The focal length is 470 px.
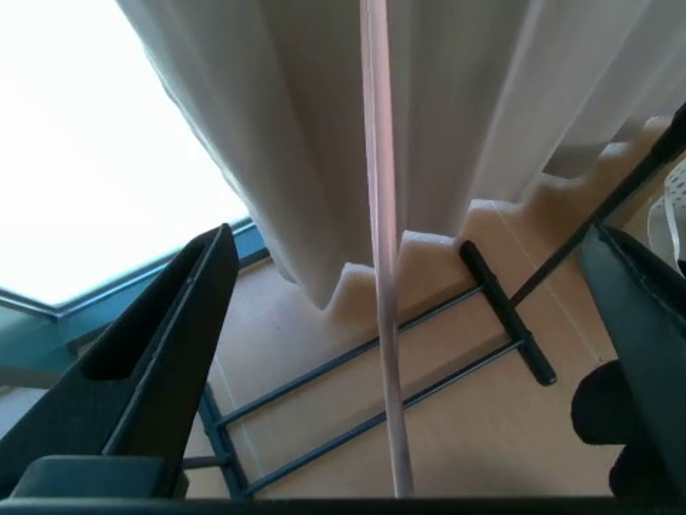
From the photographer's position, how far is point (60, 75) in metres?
0.716

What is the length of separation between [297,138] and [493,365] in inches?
28.61

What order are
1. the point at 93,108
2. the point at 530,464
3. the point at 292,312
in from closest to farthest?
the point at 93,108 < the point at 530,464 < the point at 292,312

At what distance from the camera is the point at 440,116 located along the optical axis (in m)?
0.752

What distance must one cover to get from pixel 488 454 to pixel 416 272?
458mm

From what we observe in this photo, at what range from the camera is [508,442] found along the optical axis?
3.356 ft

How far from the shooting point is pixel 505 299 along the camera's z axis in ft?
3.631

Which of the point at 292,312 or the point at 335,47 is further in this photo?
the point at 292,312

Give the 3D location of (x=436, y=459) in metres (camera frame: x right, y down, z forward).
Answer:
(0.210, 0.450, 1.026)

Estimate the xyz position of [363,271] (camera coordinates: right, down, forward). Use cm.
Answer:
(5.6, 3.4, 121.4)

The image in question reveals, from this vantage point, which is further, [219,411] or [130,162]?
[219,411]

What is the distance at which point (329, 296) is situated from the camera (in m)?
1.148

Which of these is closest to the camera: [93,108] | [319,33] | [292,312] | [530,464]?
[319,33]

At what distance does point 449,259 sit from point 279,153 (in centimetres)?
67.4

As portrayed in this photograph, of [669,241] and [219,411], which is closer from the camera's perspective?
[669,241]

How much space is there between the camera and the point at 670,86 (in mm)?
968

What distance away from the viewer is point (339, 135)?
68.1 cm

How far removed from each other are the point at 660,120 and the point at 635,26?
23.64 inches

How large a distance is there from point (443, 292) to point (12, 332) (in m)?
0.971

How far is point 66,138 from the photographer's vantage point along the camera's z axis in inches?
32.17

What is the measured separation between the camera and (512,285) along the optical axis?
1140 mm

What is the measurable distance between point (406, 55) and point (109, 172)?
24.18 inches

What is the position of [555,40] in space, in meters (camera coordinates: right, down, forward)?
(0.329, -0.336, 0.698)
